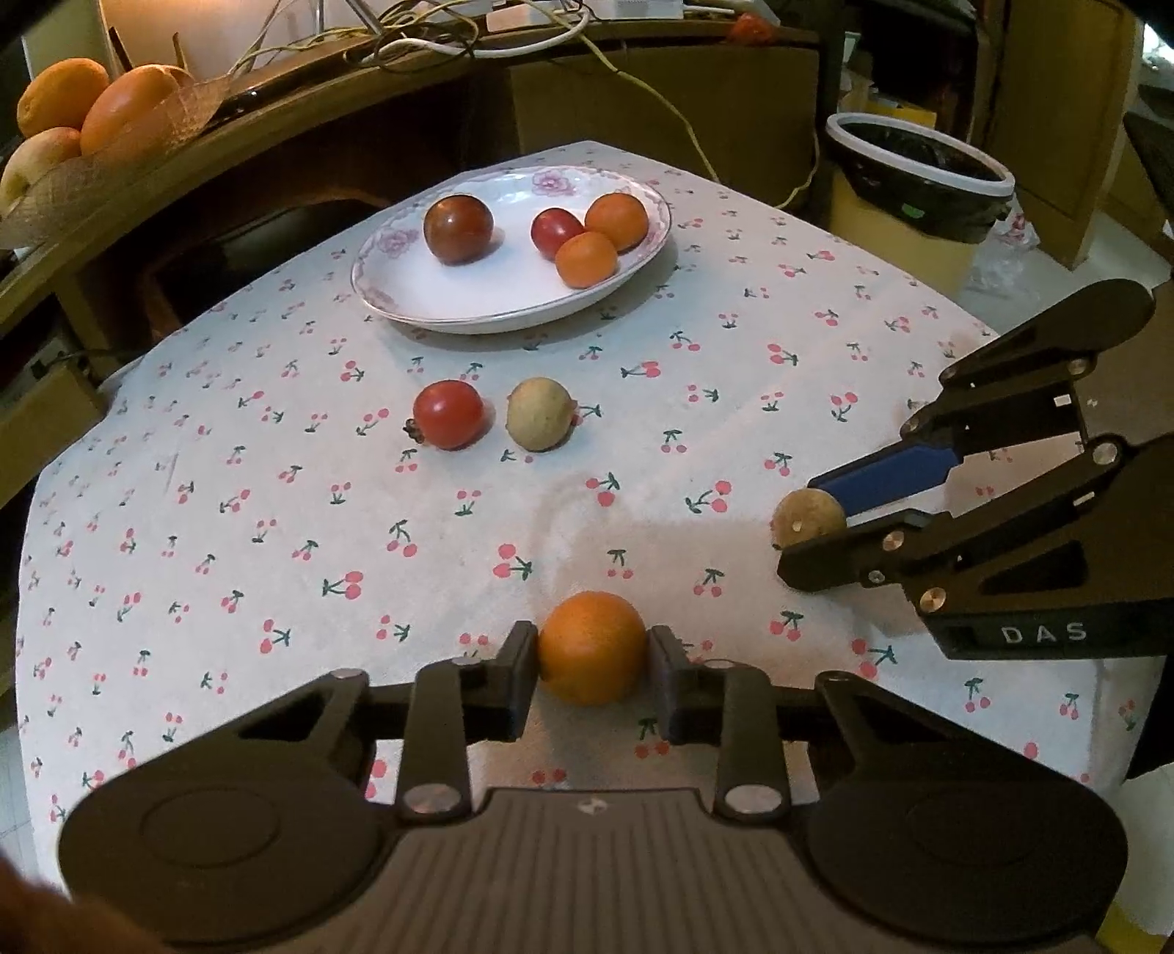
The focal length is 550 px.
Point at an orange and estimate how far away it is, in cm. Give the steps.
Pixel: (593, 646)
Edges: (593, 591), (593, 706)
Apparent size = 706 − 591 = 115 px
Actual size ≈ 3.2 cm
Distance from the camera = focal length × actual size ÷ apparent size = 550 × 3.2 ÷ 115 = 15.3 cm
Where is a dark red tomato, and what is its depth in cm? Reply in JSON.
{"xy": [459, 229], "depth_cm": 28.2}
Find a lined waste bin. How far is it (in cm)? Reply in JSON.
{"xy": [916, 191], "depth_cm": 45.6}
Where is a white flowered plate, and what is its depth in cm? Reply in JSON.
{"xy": [439, 301], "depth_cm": 28.4}
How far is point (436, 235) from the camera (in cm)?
28.3
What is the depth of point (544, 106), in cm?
39.8
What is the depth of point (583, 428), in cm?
22.8
